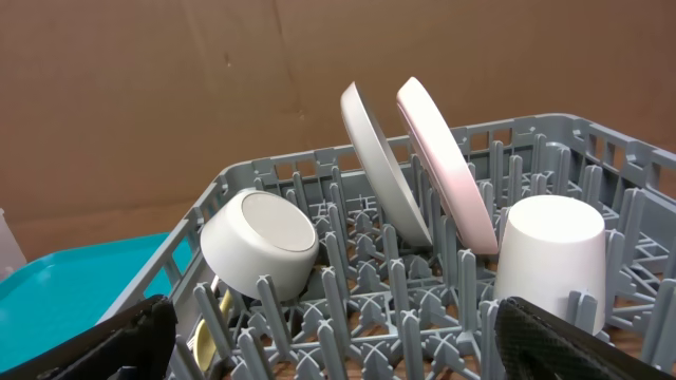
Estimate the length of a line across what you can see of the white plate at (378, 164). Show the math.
Actual span ≈ 15.2 cm
Opposite edges: (345, 92), (417, 245)
Apparent span = sqrt((417 - 345)^2 + (245 - 92)^2) = 169 px
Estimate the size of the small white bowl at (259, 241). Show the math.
Actual span ≈ 10.5 cm
Opposite edges: (207, 222), (311, 266)
Apparent span = sqrt((311 - 207)^2 + (266 - 222)^2) = 113 px
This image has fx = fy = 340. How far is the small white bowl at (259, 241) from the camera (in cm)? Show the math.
Distance = focal length * actual span / apparent span = 340 * 10.5 / 113 = 31.6 cm
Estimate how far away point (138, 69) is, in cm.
59.3
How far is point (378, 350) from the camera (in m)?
0.264
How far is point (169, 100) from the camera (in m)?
0.610
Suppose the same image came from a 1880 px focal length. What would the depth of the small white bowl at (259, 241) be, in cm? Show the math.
Distance = focal length * actual span / apparent span = 1880 * 10.5 / 113 = 174.7 cm
